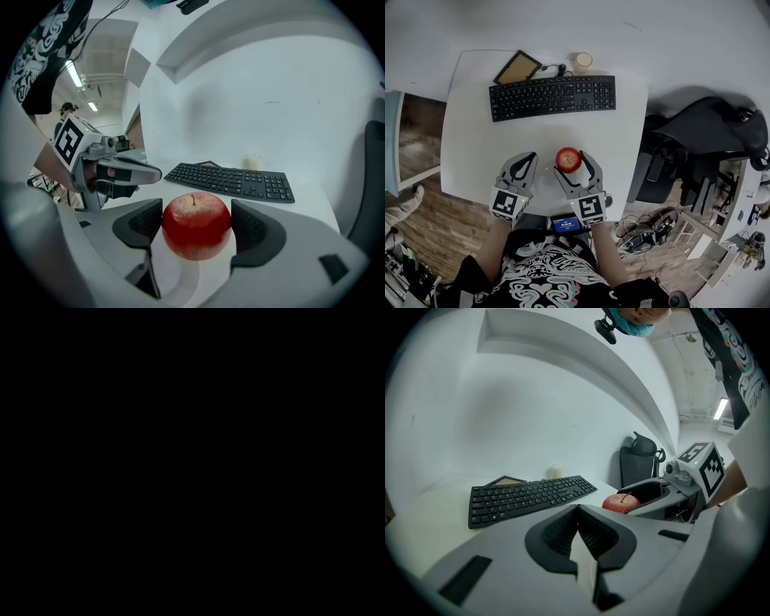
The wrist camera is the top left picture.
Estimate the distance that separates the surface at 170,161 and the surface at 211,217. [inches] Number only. 23.0
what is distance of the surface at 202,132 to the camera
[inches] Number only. 21.1
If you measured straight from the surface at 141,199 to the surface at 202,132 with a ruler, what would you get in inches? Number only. 17.9
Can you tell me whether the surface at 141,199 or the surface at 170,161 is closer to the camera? surface at 141,199
